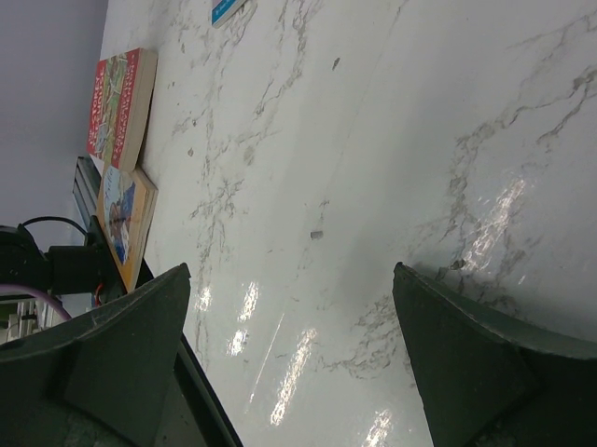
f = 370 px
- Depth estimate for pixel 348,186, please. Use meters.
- Pixel 348,186 sits about 0.177 meters away.
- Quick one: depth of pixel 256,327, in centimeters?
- 23.1 centimeters.
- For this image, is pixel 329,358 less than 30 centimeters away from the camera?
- yes
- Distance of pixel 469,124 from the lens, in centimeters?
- That's 13.4 centimeters.
